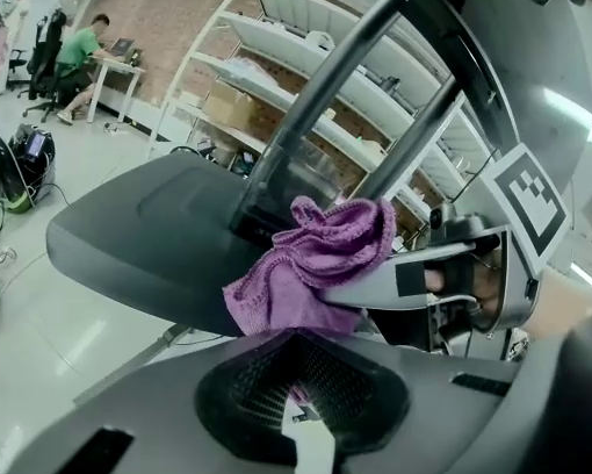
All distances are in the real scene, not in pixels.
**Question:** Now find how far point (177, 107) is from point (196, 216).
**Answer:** 2.55 metres

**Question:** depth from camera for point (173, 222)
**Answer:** 0.12 metres

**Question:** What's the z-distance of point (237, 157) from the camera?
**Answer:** 1.65 metres

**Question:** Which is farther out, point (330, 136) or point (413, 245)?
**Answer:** point (413, 245)

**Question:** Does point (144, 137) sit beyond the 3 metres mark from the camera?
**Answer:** no

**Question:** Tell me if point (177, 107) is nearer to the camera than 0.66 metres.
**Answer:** no

